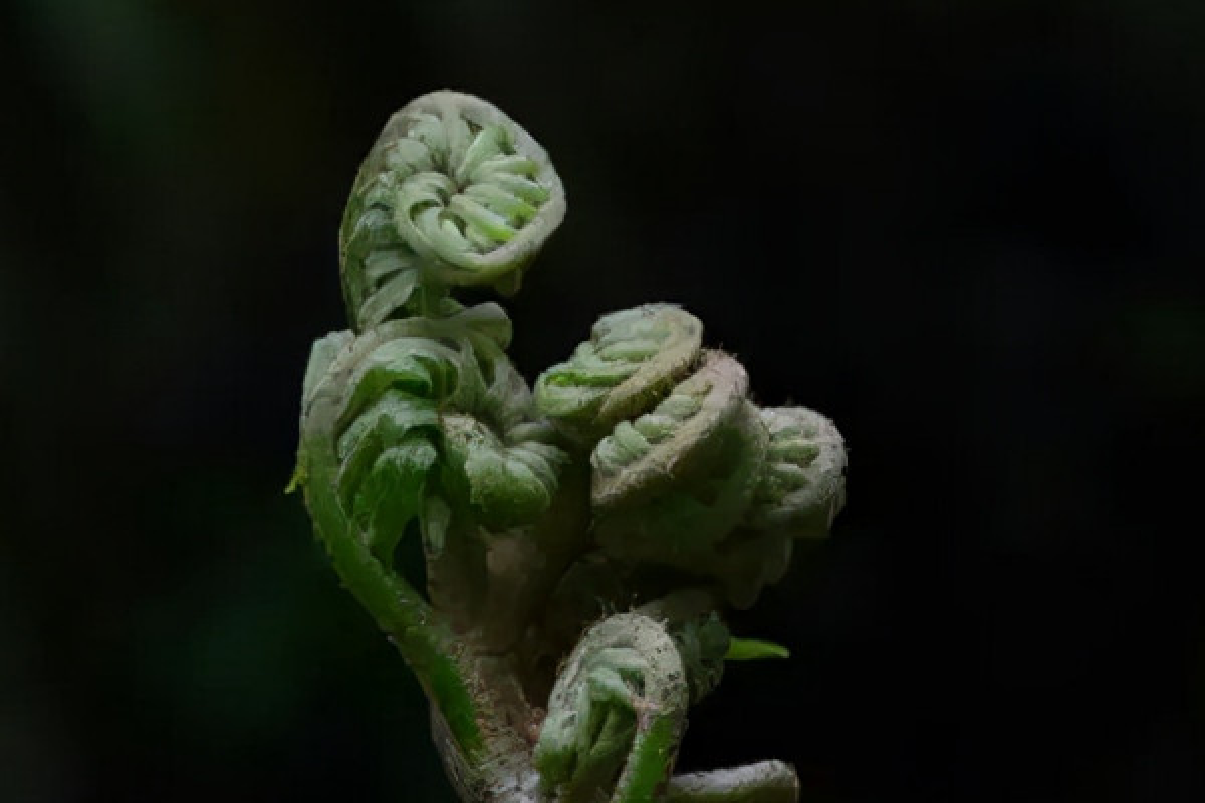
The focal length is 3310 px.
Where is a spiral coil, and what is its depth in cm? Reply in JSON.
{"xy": [444, 207], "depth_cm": 32.2}
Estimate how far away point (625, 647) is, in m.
0.307
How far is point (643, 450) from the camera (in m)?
0.308
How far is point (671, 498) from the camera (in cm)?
31.3
